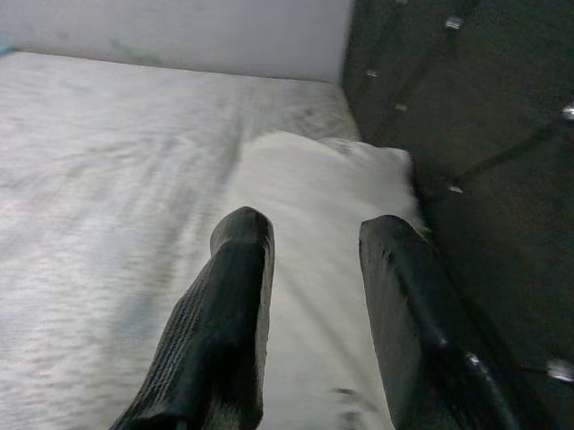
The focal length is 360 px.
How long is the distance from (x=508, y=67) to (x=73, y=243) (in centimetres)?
66.7

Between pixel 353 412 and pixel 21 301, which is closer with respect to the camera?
pixel 353 412

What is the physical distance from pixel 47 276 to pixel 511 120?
2.133 ft

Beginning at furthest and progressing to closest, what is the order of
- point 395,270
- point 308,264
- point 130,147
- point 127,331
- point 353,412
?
point 130,147 → point 127,331 → point 308,264 → point 353,412 → point 395,270

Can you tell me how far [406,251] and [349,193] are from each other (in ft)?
1.39

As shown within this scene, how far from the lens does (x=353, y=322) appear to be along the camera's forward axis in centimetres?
34.2

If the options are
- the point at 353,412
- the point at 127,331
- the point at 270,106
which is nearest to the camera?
the point at 353,412

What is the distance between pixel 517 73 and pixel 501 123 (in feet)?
0.17

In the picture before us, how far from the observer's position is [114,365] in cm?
45.0

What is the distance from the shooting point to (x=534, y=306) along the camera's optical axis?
13.51 inches

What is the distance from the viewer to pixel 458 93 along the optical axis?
0.51 m

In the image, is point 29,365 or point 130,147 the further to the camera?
point 130,147

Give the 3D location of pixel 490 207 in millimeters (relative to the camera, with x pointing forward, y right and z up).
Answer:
(421, 232, 4)

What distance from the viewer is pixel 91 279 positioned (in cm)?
54.8

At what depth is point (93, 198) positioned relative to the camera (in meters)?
0.70

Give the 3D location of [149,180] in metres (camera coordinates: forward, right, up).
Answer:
(0.768, -0.292, 0.063)

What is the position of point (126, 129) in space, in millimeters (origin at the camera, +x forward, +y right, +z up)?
(936, -413, 208)

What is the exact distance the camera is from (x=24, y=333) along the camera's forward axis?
1.538 ft

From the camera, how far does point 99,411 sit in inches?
16.00

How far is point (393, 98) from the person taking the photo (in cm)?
76.8

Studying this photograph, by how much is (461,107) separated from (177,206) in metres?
0.52

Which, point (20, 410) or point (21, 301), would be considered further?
point (21, 301)

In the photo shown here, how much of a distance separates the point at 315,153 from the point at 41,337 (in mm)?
462
